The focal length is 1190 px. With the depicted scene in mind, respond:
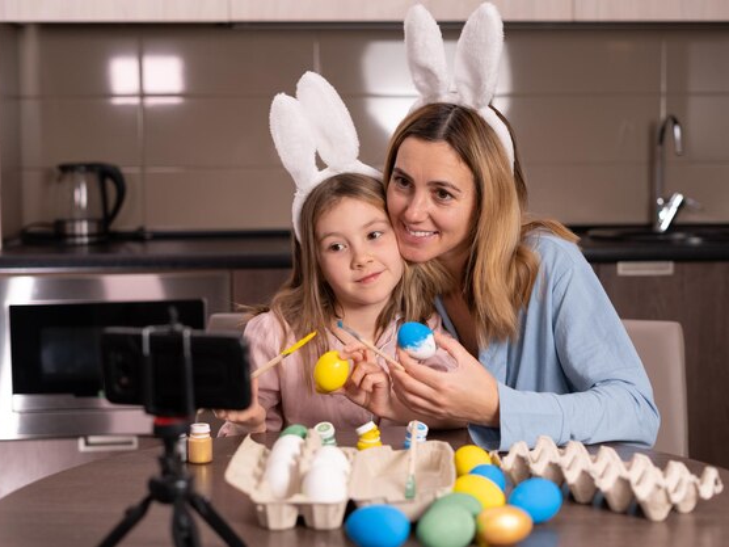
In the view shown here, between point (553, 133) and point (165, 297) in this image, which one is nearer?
point (165, 297)

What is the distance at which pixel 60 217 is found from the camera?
3.44 meters

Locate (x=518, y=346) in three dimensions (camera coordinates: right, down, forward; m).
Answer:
(0.25, 0.12, 1.90)

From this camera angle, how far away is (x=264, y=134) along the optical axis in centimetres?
357

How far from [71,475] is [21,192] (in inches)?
85.6

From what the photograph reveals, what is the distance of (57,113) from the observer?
139 inches

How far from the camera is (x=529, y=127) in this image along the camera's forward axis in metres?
3.60

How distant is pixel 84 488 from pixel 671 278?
6.54ft

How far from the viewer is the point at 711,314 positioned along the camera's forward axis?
311 centimetres

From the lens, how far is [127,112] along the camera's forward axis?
355cm

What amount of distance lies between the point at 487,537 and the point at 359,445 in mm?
313

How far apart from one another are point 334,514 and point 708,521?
41cm

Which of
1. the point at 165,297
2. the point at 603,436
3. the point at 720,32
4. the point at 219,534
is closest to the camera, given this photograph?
the point at 219,534

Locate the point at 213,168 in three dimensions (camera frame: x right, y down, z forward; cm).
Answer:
(-45, -31, 358)

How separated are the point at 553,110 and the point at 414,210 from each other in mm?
1852

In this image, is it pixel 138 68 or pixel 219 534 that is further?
pixel 138 68

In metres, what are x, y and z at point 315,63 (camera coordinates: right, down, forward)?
(-0.15, -0.62, 3.55)

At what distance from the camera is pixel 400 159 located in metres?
1.91

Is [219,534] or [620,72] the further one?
[620,72]

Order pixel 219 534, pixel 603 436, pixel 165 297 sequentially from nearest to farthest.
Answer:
1. pixel 219 534
2. pixel 603 436
3. pixel 165 297

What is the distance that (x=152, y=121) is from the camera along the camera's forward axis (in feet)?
11.6

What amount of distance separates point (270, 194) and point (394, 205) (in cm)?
170

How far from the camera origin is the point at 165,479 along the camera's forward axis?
1.09 meters
